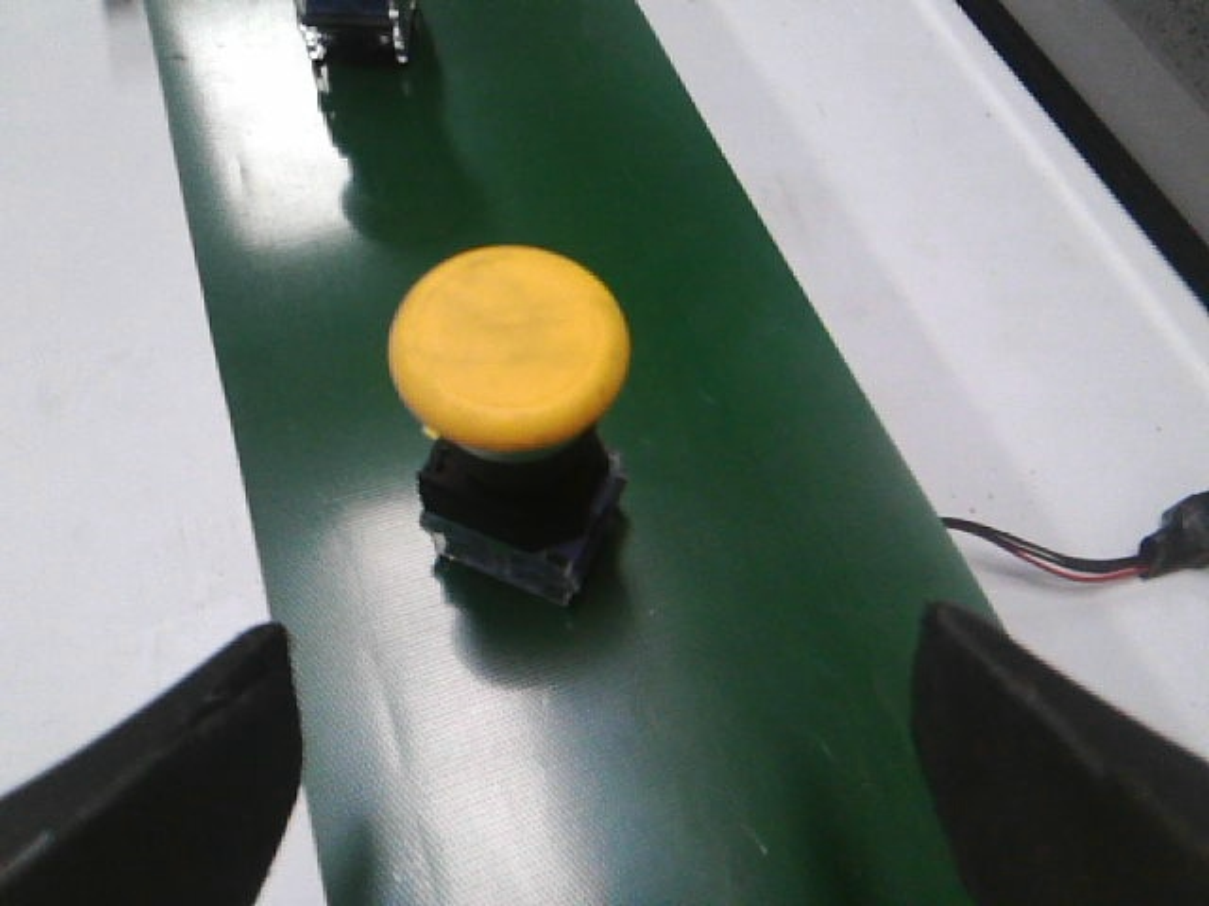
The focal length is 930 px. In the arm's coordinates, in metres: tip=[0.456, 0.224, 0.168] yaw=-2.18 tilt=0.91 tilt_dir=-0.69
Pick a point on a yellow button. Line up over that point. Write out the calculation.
Yellow button: at (512, 406)
Going straight down, the gripper lands at: (581, 795)
Gap right in the image ≈ -0.015 m
Gap up in the image ≈ 0.041 m
Image right, in the arm's axes = (cos(yaw), sin(yaw)) = (cos(-2.18), sin(-2.18)) = (-0.572, -0.820)
Image up, in the arm's axes = (-sin(yaw), cos(yaw)) = (0.820, -0.572)
Move = gap right · image right + gap up · image up = -0.015 · (-0.572, -0.820) + 0.041 · (0.820, -0.572) = (0.042, -0.011) m
New position = tip + move = (0.456, 0.224) + (0.042, -0.011) = (0.498, 0.213) m
Length of the move = √(0.042² + (-0.011)²) = 0.043 m
Lined up before moving (within 0.02 m)? 0.043 ≥ 0.02, so no
